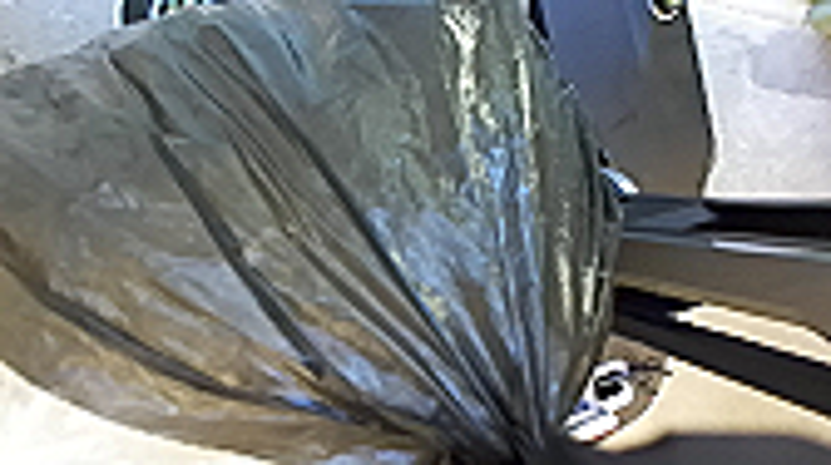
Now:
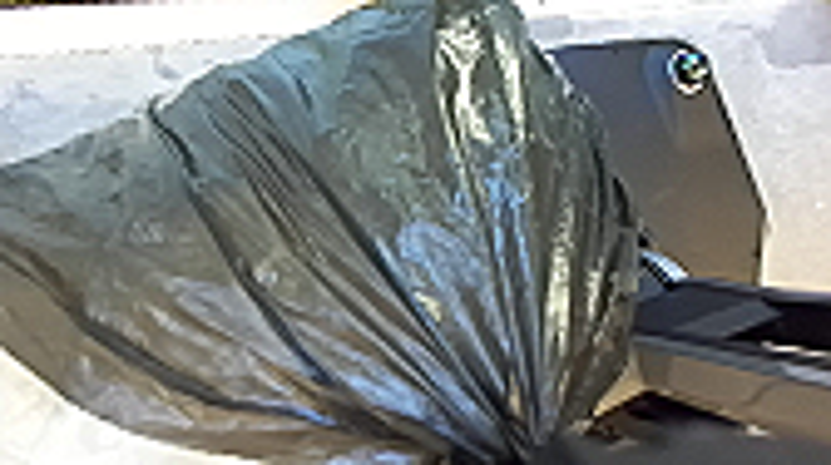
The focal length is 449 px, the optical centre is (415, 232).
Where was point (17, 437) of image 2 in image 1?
out of view
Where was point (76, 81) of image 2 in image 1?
out of view
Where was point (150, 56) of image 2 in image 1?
out of view
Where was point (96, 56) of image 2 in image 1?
out of view
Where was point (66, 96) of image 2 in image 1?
out of view
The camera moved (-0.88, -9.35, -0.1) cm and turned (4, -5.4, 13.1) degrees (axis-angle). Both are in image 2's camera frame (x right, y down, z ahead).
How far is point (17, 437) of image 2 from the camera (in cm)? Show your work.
In image 1: out of view, so can't triangulate
Estimated depth: about 58.7 cm
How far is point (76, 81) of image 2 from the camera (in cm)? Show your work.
In image 1: out of view, so can't triangulate
Estimated depth: about 64.7 cm
